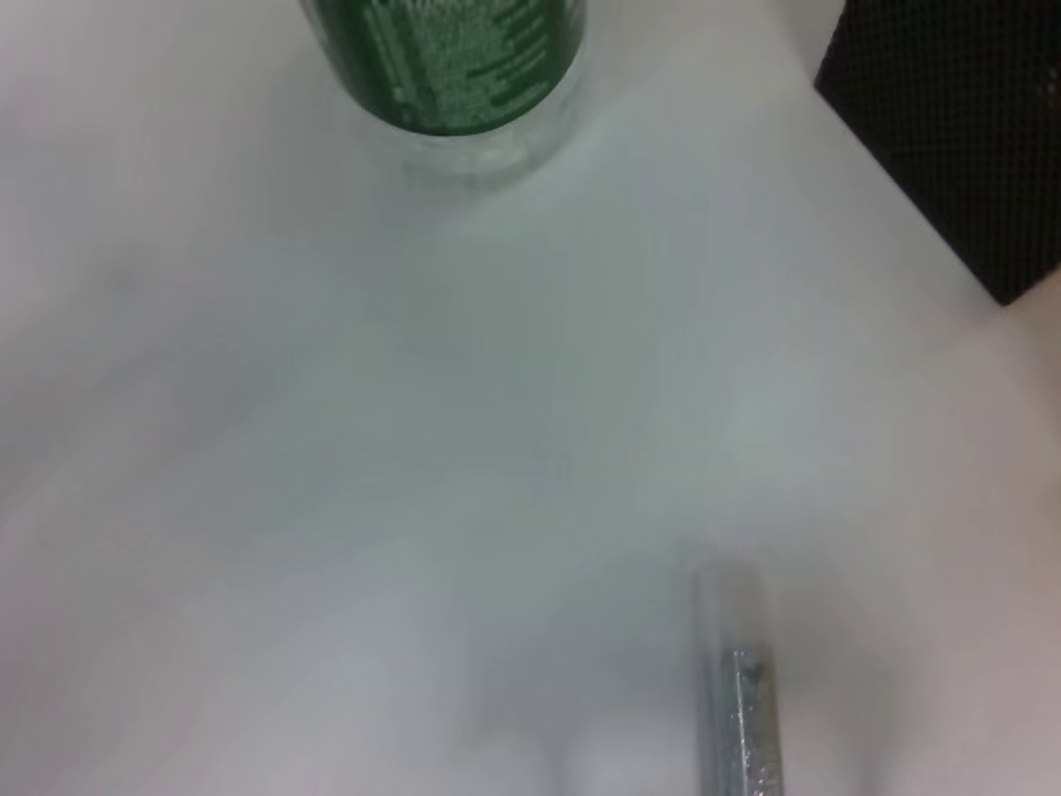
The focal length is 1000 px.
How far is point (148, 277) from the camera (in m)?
0.247
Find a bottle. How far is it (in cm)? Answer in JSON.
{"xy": [466, 83], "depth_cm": 19.9}
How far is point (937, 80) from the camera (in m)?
0.203
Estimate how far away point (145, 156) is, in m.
0.254
